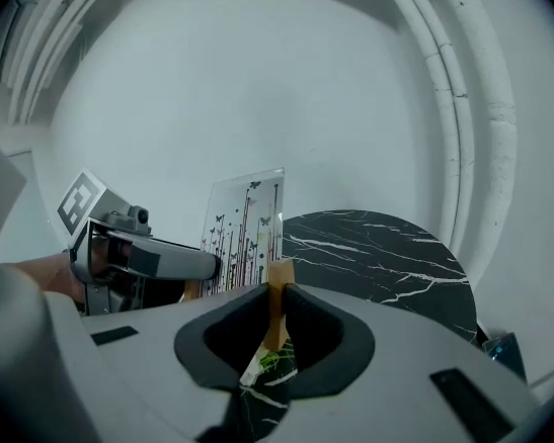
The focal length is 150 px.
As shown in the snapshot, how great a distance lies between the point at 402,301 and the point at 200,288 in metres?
0.34

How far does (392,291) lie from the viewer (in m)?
0.26

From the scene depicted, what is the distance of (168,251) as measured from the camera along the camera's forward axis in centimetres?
10.6

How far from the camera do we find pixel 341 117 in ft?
1.75

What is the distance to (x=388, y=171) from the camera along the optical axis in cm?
60.0

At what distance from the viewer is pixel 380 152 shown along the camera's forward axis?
1.869 feet

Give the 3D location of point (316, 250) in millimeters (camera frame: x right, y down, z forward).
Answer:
(125, 93, 475)

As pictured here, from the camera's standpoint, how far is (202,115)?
22.43 inches

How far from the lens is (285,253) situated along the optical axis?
51.4 cm

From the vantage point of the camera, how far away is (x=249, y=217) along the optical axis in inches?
5.37

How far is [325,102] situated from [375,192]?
468 mm

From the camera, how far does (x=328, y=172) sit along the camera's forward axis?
0.64 meters

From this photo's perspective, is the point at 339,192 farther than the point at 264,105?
Yes

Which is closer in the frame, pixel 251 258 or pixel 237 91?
pixel 251 258

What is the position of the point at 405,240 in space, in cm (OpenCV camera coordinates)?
(36.1, 5.8, 35.5)

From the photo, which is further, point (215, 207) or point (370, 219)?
point (370, 219)

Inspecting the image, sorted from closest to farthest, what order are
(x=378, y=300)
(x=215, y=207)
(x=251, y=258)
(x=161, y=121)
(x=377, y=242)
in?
(x=251, y=258) < (x=215, y=207) < (x=378, y=300) < (x=377, y=242) < (x=161, y=121)

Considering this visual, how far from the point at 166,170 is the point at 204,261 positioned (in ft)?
2.77

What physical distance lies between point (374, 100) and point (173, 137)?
3.139ft

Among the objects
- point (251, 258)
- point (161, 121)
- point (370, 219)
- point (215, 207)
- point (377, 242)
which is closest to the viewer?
point (251, 258)

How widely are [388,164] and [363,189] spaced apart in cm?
17.3

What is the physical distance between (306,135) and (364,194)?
15.19 inches

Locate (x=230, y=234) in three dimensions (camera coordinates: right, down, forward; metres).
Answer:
(-0.043, 0.012, 0.139)
